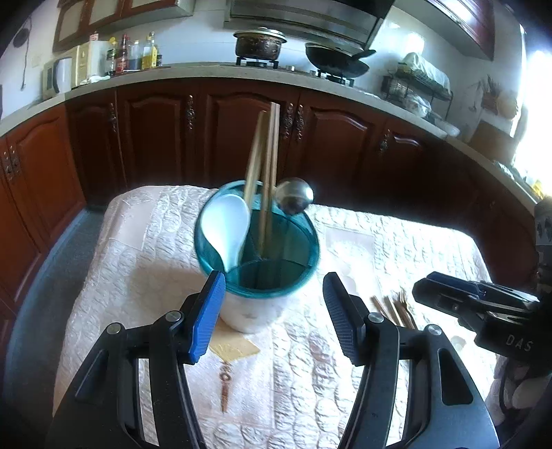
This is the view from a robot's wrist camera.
Input: Say the depth of the teal divided insert at (254, 276). Measure in inches.
Output: 8.6 inches
Input: Please compute the straight-line distance between the teal divided insert at (254, 276) and the white quilted cloth at (138, 261). Measure in inches.
Output: 7.3 inches
Input: How far away does the white plastic spoon at (225, 228) sit from the point where this was shot in inches?
Output: 8.5 inches
Input: From where the camera stands, is the spot at pixel (161, 72) or the metal spoon at (294, 201) closer?
Output: the metal spoon at (294, 201)
Input: Camera distance of the white quilted cloth at (138, 261) in inches?
Output: 10.5 inches
Input: What's the depth to the spot at pixel (266, 184) in inches?
Output: 9.0 inches
